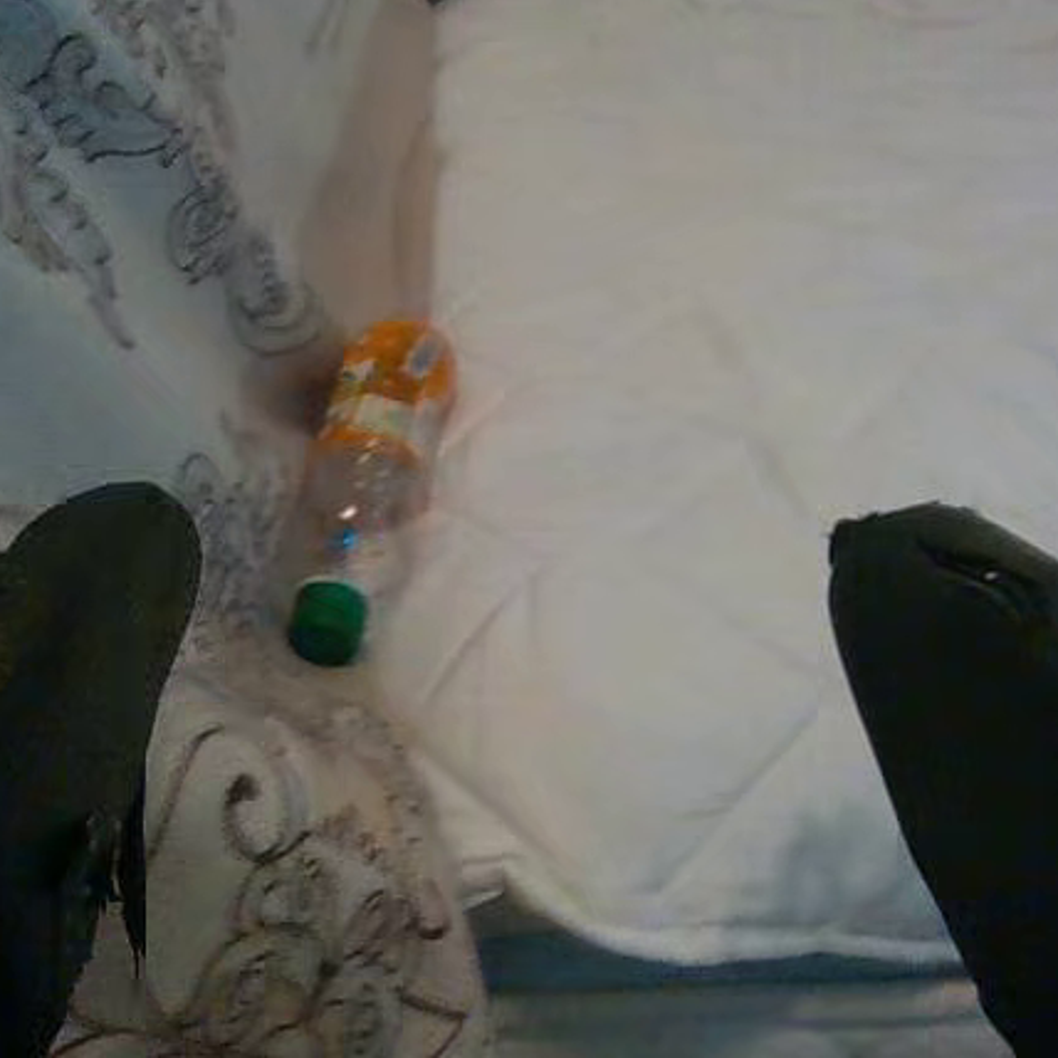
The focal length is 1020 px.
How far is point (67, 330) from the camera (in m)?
0.26
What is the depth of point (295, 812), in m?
0.25
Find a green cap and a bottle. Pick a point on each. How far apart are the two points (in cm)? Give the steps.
Green cap: at (332, 611), depth: about 38.7 cm
Bottle: at (369, 458), depth: about 43.8 cm
Offset across the image: about 6.0 cm
Depth offset = 43.8 - 38.7 = 5.1 cm
Total distance = sqrt(offset across the image^2 + depth offset^2) = sqrt(6.0^2 + 5.1^2) = 7.9 cm
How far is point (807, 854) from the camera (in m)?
0.33
